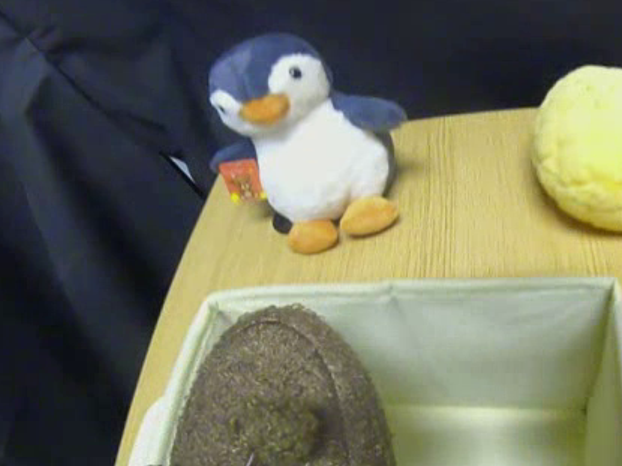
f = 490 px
The distance from the camera to the plush penguin near (306, 144) is 43 cm.
The distance from the camera to the surface at (429, 126) is 57 cm.
Of the surface at (303, 30) and the surface at (291, 99), the lower depth value goes to the surface at (291, 99).
Measured from the camera, the closer of the surface at (402, 355) and the surface at (84, 191) is the surface at (402, 355).
The distance between the lens and the surface at (460, 256) is 41 cm.
The camera depth at the surface at (619, 237) is 36 cm.
